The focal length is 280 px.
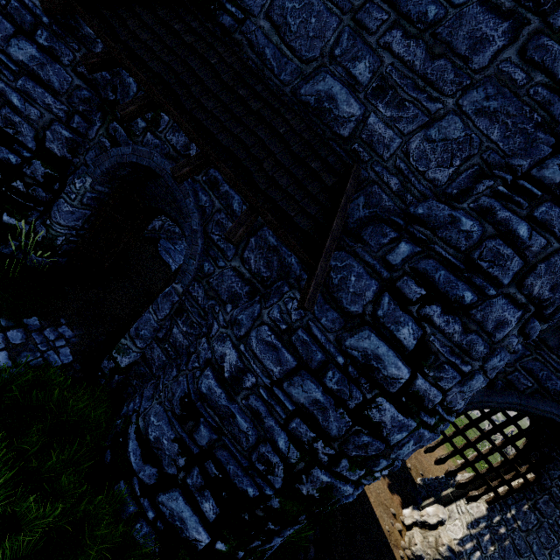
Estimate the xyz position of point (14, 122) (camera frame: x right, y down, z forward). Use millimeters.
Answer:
(-5116, -3026, 5395)

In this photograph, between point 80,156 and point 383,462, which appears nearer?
point 383,462

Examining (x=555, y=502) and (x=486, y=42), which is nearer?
(x=486, y=42)

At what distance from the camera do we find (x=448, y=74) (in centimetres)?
371

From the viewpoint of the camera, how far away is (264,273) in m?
4.80

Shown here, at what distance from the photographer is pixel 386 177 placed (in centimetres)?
406

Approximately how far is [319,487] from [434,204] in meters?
4.37

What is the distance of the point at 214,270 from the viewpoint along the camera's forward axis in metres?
5.11

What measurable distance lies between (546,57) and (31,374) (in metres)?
8.67

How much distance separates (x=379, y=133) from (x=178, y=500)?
6.53 metres

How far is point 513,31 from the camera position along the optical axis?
346cm

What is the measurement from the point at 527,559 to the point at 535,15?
12.2m

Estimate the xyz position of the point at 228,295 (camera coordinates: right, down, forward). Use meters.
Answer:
(-0.92, 0.28, 5.06)

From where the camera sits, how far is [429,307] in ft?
11.8

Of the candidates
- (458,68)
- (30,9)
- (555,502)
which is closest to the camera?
(458,68)

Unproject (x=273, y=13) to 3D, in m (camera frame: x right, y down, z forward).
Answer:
(-0.10, -4.18, 4.39)

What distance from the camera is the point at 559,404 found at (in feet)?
20.5

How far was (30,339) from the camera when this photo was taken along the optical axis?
18.1 ft

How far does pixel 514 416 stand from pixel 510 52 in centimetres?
1033

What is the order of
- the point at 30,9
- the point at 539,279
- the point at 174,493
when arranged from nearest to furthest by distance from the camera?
the point at 539,279 < the point at 174,493 < the point at 30,9

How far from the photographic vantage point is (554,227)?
11.0ft

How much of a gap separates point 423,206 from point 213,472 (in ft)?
16.9

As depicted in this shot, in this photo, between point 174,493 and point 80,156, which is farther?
point 80,156
